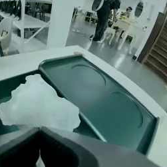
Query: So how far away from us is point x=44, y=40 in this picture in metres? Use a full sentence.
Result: From the lens, point x=44, y=40 is about 1.95 m away.
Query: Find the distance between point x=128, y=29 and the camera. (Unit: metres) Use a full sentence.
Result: Point x=128, y=29 lies at roughly 2.43 m from the camera.
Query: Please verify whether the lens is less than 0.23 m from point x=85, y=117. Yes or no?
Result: yes
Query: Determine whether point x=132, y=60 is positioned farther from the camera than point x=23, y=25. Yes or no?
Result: yes
